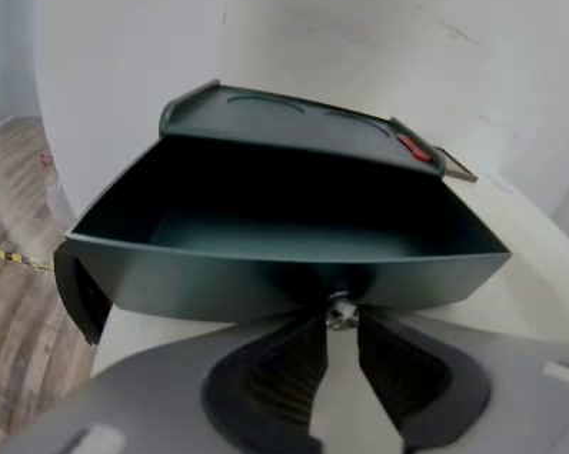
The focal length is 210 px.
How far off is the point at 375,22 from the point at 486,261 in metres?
0.445

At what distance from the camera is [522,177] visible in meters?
0.485

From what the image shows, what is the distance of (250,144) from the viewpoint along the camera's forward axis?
14.9 centimetres

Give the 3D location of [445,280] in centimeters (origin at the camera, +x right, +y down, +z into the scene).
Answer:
(9.9, 3.7, 11.0)

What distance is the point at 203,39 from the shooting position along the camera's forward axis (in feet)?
1.032

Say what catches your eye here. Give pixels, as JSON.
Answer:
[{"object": "small metal knob", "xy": [340, 306]}]

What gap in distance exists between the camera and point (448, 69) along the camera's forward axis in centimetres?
30.7

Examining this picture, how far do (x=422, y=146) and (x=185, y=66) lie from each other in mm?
442

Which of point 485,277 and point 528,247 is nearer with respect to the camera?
point 485,277

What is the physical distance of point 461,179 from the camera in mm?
346

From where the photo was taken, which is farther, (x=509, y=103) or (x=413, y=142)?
(x=509, y=103)

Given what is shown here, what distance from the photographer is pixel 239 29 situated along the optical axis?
303mm

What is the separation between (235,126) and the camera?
0.508 feet

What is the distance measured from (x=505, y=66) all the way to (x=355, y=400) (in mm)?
709

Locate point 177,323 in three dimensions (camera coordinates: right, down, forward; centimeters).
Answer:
(-7.0, 6.2, 13.3)

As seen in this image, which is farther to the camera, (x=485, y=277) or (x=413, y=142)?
(x=413, y=142)

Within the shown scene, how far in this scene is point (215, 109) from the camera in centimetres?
17.3

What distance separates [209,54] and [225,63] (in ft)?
0.114
